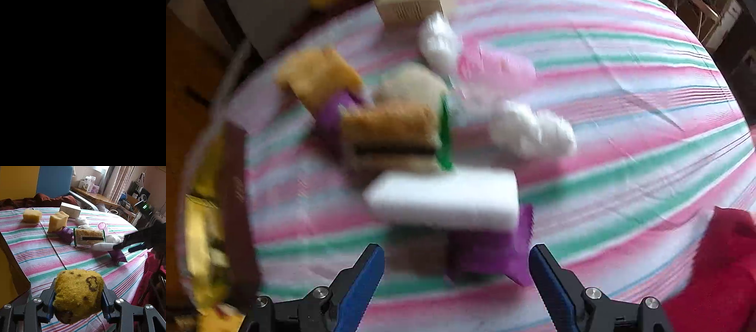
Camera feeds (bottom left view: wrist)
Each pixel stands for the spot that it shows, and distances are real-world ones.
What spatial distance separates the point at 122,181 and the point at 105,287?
1846mm

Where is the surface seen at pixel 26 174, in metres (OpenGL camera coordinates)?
(-0.491, 0.681, -0.632)

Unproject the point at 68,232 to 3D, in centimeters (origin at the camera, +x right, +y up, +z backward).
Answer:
(-4.6, 5.1, -31.7)

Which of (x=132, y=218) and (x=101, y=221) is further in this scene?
(x=132, y=218)

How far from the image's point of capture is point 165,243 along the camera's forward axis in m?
0.172

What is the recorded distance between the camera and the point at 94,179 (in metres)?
1.153

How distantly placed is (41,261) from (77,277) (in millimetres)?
162

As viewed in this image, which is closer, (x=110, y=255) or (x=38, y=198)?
(x=110, y=255)

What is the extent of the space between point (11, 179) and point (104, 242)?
3.048 feet

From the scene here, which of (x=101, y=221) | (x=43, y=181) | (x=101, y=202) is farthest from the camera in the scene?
(x=101, y=202)

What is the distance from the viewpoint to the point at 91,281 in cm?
9.5

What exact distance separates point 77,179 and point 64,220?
131.4cm

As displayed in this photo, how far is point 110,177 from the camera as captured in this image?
54.47 inches

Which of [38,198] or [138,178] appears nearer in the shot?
[38,198]

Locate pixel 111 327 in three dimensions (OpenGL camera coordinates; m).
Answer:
(0.062, -0.162, -0.162)

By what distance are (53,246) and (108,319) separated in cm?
25.2

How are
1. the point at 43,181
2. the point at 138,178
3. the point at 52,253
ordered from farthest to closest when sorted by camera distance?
1. the point at 138,178
2. the point at 43,181
3. the point at 52,253

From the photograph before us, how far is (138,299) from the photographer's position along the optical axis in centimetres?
22.5

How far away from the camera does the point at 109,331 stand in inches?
6.14

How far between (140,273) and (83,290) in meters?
0.328

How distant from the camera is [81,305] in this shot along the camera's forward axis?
0.257ft

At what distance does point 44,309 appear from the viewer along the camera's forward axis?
0.220ft

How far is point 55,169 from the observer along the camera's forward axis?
30.45 inches
